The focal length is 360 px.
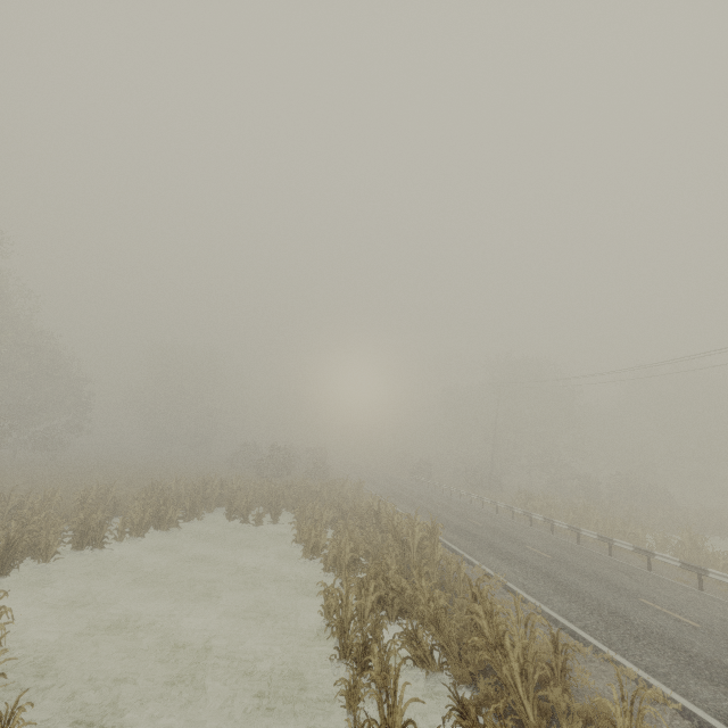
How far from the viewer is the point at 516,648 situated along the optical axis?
6430mm

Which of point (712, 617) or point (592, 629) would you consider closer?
point (592, 629)

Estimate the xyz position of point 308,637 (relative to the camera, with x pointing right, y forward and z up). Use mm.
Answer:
(-1524, 10055, -7557)

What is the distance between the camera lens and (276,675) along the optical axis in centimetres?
838

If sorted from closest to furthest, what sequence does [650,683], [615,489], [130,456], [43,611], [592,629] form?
[650,683]
[592,629]
[43,611]
[615,489]
[130,456]

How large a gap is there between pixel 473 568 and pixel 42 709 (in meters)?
12.8

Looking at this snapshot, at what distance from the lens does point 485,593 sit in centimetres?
788

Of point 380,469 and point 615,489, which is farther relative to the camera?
point 380,469

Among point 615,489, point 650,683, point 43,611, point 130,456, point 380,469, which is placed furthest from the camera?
point 380,469

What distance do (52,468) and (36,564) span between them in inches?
993

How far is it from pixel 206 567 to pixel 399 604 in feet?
28.8

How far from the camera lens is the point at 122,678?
790cm

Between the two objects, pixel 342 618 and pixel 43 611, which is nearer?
pixel 342 618

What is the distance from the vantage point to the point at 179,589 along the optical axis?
12422 millimetres

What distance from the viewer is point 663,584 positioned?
13.5 metres

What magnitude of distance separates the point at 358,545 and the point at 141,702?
773 cm

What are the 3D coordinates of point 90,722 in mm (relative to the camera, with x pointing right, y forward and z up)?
(-4979, 6625, -6532)
